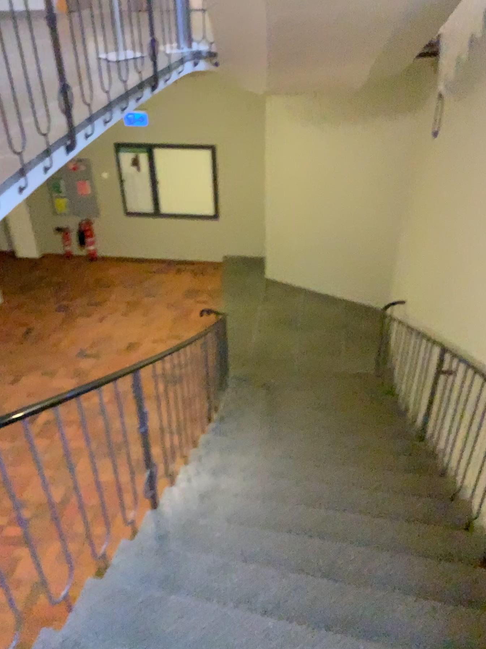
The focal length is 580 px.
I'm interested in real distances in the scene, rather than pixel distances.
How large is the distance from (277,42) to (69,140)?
1505 mm

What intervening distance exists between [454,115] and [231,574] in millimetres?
3684

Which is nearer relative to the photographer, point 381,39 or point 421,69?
point 381,39

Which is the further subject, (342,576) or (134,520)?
(134,520)

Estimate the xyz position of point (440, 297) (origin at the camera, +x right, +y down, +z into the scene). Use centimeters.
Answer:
(152, -21, 445)

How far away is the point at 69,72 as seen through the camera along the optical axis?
10.6 ft

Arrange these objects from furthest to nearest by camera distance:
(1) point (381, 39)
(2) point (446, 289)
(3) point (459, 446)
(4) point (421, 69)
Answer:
(4) point (421, 69), (2) point (446, 289), (1) point (381, 39), (3) point (459, 446)

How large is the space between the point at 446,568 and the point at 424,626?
46cm

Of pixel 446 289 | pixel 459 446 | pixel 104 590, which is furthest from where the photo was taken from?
pixel 446 289

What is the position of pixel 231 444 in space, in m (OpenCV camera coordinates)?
(-0.08, 0.83, 4.02)

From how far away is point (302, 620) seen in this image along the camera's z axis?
6.96 feet

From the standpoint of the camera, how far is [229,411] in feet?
15.8

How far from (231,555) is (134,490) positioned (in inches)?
20.5

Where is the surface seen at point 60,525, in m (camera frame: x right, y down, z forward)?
(-0.63, 0.70, 2.00)

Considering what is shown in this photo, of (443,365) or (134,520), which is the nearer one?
(134,520)

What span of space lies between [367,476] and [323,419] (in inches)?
45.8

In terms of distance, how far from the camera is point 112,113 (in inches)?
155

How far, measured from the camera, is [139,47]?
4.15 m

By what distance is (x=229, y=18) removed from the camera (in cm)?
364

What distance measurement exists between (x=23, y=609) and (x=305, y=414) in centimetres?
327

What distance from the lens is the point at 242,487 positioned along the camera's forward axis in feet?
10.8

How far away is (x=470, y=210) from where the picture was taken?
4134 millimetres

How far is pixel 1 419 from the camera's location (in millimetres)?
1671
